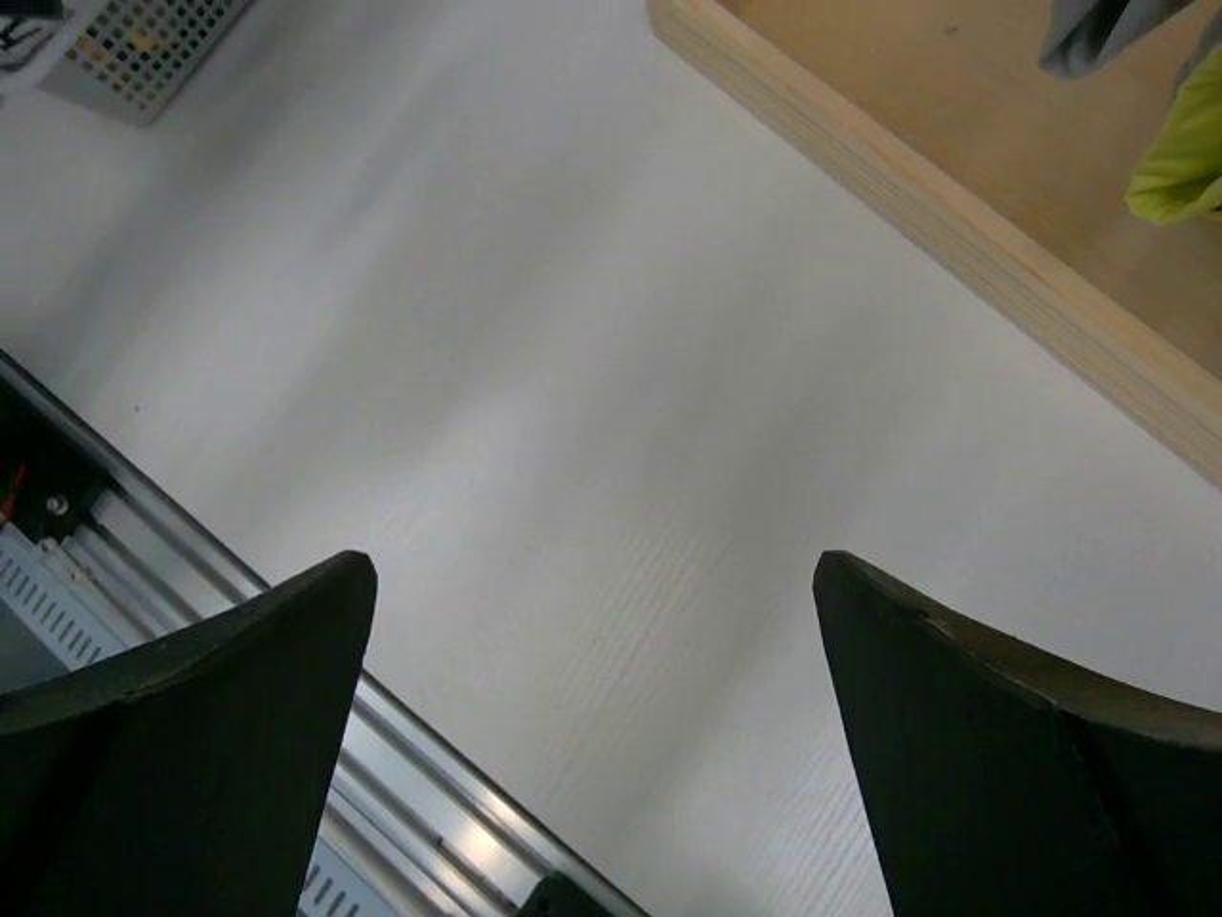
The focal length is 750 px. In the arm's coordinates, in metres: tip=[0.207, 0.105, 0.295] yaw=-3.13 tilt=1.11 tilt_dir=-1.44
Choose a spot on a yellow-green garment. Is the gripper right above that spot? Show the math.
Yellow-green garment: pixel (1177, 180)
Spot straight below the gripper: (712, 612)
Gap right in the picture ≈ 0.182 m
Gap up in the picture ≈ 0.145 m
Picture right, in the arm's axes = (cos(yaw), sin(yaw)) = (cos(-3.13), sin(-3.13)) = (-1.000, -0.012)
Picture up, in the arm's axes = (-sin(yaw), cos(yaw)) = (0.012, -1.000)
Move = gap right × picture right + gap up × picture up = 0.182 × (-1.000, -0.012) + 0.145 × (0.012, -1.000) = (-0.180, -0.147) m
Goal = tip + move = (0.207, 0.105) + (-0.180, -0.147) = (0.027, -0.042) m
Length of the move = √((-0.180)² + (-0.147)²) = 0.232 m
Lined up (within 0.02 m)? 0.232 ≥ 0.02, so no
